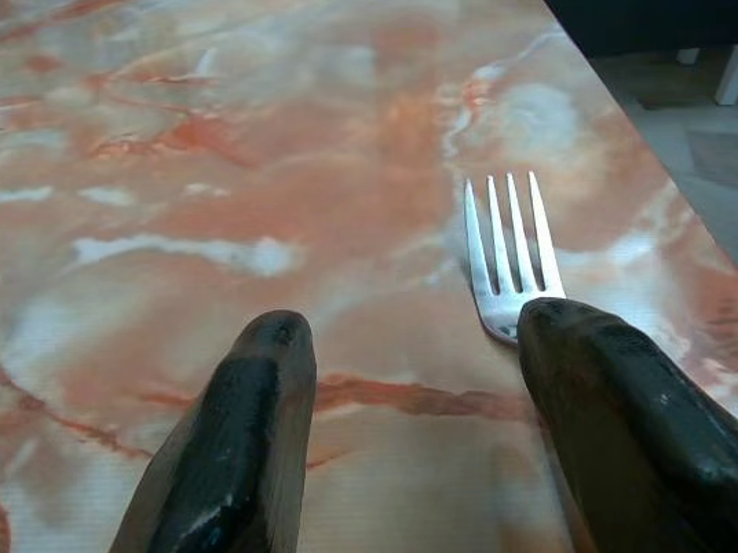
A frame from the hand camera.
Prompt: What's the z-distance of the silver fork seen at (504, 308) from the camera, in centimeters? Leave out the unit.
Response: 14.0

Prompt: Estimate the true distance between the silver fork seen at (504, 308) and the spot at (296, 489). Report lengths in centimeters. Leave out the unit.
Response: 7.5

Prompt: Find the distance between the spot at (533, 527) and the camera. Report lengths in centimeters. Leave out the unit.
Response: 10.7

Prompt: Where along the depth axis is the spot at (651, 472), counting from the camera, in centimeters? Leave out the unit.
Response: 6.3

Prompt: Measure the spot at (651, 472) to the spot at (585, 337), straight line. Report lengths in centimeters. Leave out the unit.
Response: 2.1

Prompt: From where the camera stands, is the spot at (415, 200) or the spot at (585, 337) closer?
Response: spot at (585, 337)

